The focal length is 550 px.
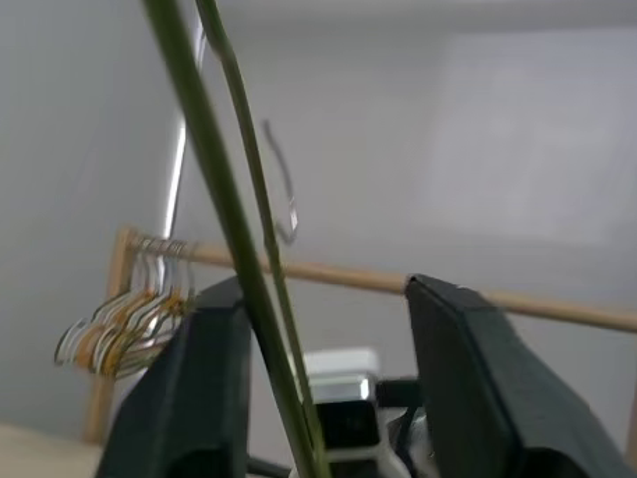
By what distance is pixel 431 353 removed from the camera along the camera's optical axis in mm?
91

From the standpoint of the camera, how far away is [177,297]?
839mm

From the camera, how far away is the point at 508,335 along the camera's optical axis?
0.08 m

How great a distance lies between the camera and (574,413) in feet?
0.23

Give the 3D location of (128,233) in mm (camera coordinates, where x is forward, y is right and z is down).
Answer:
(830, -292, -8)

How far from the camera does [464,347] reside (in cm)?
7.6

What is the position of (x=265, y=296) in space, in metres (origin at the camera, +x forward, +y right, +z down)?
(0.087, -0.008, 0.009)

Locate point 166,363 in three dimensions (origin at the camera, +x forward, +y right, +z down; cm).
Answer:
(7.0, -2.0, 1.6)

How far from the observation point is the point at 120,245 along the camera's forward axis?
82.7 centimetres

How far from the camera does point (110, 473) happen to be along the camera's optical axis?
0.06 m

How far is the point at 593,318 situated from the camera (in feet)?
2.41

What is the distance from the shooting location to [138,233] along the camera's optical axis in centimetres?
84.0
